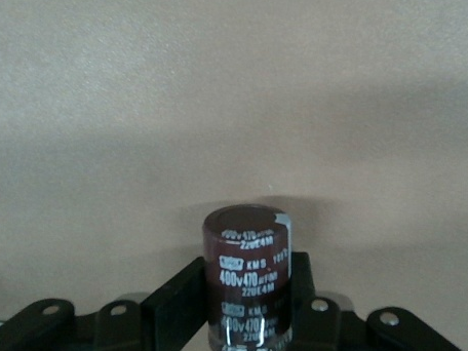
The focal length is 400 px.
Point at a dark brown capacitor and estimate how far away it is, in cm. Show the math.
Position in the image: (245, 236)
Edge pixels: (206, 284), (288, 284)
Apparent size = 288 − 206 = 82 px
True size ≈ 2.7 cm
Distance from the camera = focal length × true size / apparent size = 400 × 2.7 / 82 = 13.2 cm
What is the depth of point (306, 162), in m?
0.162
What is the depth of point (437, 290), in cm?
16.6
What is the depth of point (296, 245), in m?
0.167
